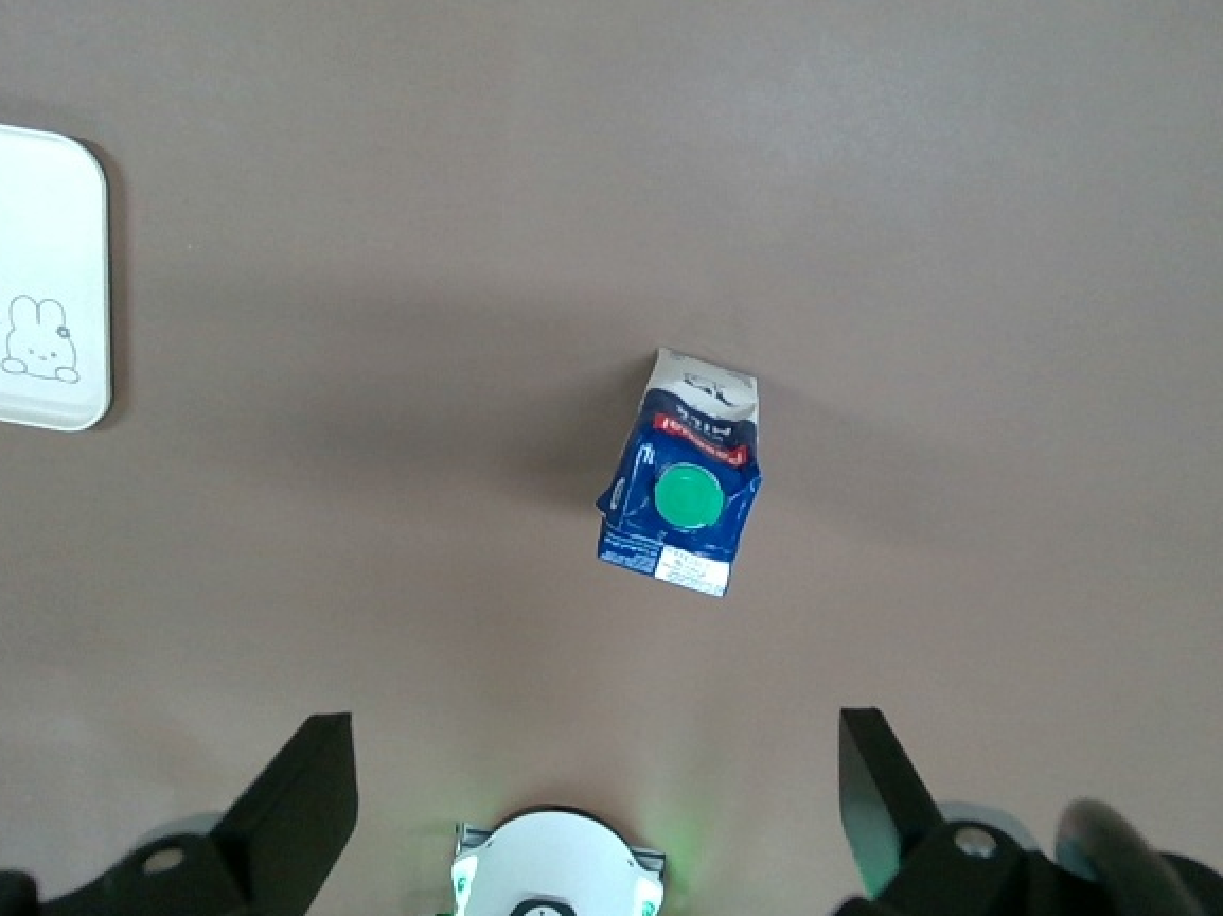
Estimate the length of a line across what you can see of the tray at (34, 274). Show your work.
True size ≈ 22.1 cm
Opposite edges: (41, 132), (41, 427)
Size in pixels = 427 − 132 = 295 px
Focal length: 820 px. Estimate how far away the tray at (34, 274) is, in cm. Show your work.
Distance = focal length × true size ÷ size in pixels = 820 × 22.1 ÷ 295 = 61.4 cm
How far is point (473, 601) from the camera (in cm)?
66.6
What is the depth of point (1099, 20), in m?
0.529
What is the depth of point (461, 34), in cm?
55.0
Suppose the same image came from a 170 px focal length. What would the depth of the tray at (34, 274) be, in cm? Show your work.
Distance = focal length × true size ÷ size in pixels = 170 × 22.1 ÷ 295 = 12.7 cm
